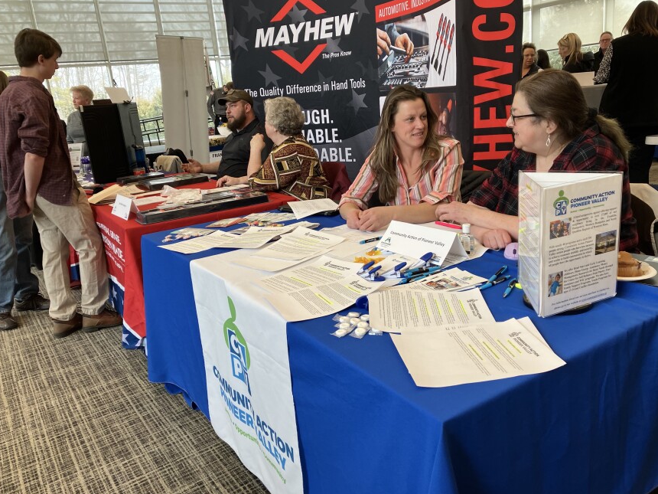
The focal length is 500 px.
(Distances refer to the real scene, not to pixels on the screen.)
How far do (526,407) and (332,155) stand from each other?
3.19 meters

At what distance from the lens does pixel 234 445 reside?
1540 millimetres

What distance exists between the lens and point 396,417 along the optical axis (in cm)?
78

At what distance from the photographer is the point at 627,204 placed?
1.42 meters

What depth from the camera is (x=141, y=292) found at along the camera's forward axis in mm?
2129

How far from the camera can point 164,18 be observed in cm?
1068

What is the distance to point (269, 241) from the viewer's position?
5.47ft

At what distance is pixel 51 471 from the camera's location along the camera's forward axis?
1.73 metres

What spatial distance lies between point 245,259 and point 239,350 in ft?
0.97

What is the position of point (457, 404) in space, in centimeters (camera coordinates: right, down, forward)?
(19, 23, 74)

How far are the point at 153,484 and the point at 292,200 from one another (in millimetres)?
1367

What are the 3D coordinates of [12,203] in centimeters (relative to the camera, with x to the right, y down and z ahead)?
(-155, -21, 246)

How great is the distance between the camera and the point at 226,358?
141 cm

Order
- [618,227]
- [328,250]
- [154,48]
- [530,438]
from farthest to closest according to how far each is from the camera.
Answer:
1. [154,48]
2. [328,250]
3. [618,227]
4. [530,438]

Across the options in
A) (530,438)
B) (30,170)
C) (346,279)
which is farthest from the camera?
(30,170)

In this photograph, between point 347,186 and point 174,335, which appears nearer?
point 174,335

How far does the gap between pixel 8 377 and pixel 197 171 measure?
188 cm

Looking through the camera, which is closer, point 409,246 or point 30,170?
point 409,246

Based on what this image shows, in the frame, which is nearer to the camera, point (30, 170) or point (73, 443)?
point (73, 443)

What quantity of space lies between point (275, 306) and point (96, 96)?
1055 cm

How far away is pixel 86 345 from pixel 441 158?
6.79 ft

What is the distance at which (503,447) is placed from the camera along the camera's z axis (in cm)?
78

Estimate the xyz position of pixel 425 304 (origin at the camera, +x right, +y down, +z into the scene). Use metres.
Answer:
(0.21, 0.12, 1.07)
